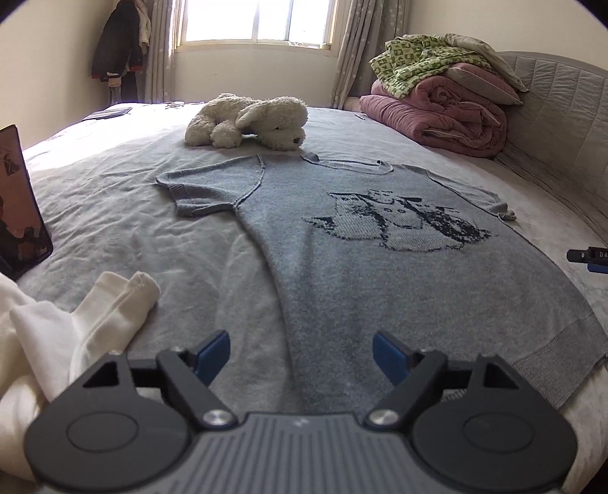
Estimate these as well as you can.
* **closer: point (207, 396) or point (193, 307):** point (207, 396)
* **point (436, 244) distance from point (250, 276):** 216 millimetres
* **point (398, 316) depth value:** 208 millimetres
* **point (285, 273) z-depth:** 234 millimetres
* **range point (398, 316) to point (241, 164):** 358 millimetres
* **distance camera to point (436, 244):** 304 millimetres
